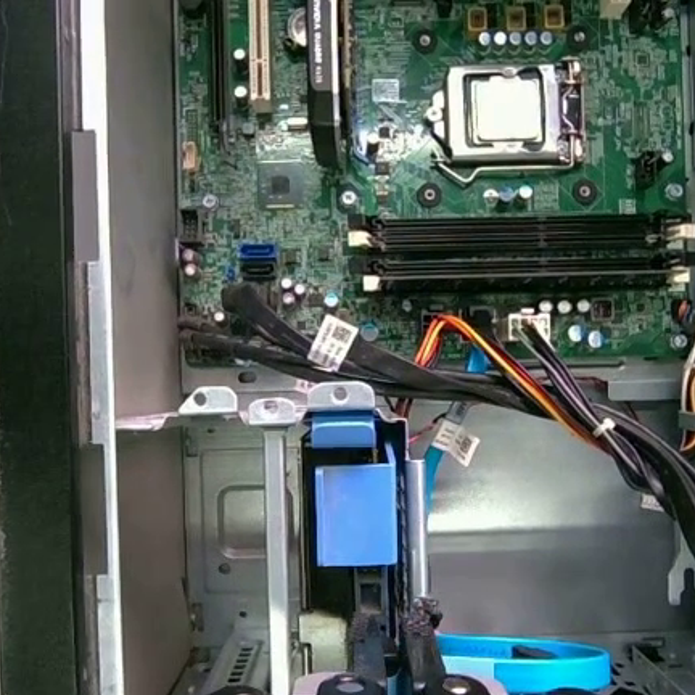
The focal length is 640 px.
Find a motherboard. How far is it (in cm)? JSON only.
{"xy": [396, 161], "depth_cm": 30.5}
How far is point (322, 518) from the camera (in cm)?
16.4
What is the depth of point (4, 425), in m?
0.147
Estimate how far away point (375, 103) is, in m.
0.305
